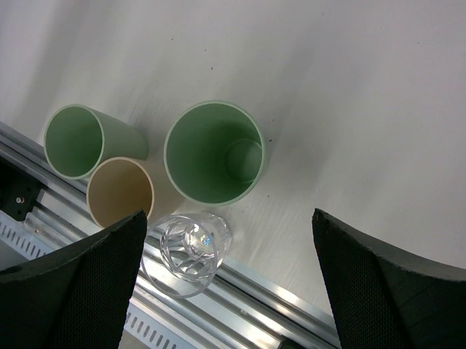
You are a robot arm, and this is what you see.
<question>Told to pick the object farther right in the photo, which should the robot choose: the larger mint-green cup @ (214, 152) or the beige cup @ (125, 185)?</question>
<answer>The larger mint-green cup.</answer>
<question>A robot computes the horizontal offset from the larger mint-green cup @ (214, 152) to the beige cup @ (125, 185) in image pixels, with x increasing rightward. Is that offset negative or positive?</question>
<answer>Negative.</answer>
